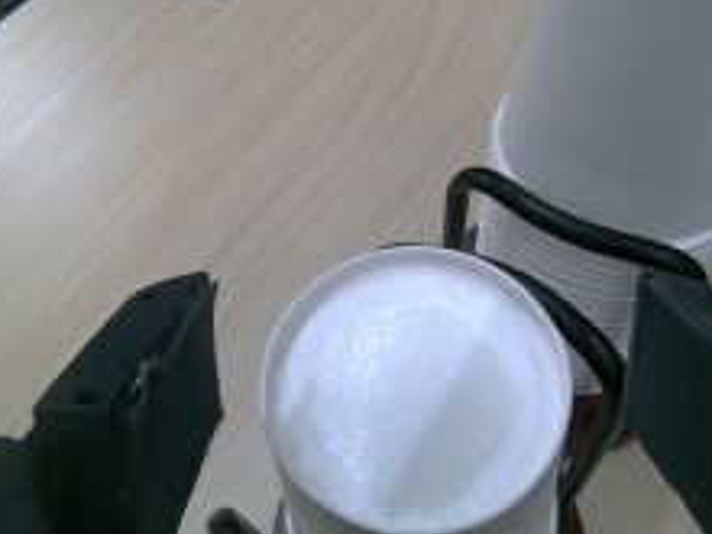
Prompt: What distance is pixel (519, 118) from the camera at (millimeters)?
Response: Maybe 184 mm.

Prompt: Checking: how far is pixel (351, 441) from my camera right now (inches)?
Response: 4.7 in or so.

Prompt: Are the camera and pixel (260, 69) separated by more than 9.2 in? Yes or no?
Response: Yes

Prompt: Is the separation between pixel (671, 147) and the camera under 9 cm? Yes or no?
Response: No

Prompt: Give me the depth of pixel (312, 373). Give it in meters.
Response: About 0.127 m.

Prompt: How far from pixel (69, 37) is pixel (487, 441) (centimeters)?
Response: Roughly 38.8 cm in a straight line.

